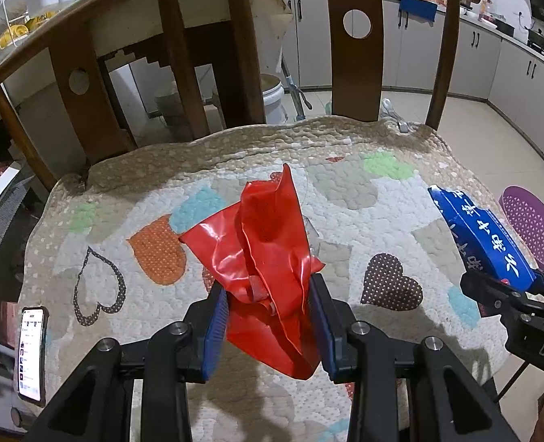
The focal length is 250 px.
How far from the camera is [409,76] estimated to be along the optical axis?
141.1 cm

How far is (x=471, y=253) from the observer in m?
0.126

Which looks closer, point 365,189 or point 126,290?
point 126,290

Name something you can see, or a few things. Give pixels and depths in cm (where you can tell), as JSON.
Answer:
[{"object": "crumpled red plastic wrapper", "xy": [267, 255], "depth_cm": 11.4}, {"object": "basket", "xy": [535, 226]}, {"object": "phone", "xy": [33, 356]}]

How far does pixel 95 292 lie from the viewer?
0.271m

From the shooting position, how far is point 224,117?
0.415 meters

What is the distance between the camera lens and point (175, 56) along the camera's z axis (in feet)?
0.861

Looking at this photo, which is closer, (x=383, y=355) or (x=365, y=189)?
(x=383, y=355)

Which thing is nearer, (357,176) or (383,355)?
(383,355)

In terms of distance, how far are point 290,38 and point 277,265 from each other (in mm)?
1573

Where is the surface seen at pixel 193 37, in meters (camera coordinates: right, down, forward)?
(-0.112, -0.262, 0.274)

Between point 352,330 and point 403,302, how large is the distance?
201 millimetres

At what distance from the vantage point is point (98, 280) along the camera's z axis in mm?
284

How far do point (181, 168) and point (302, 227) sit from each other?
1.112ft

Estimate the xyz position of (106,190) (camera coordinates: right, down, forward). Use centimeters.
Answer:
(-32.1, -5.8, 40.5)

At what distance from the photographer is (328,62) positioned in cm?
135.6

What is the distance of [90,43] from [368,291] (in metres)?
0.511

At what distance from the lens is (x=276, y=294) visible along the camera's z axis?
0.346ft
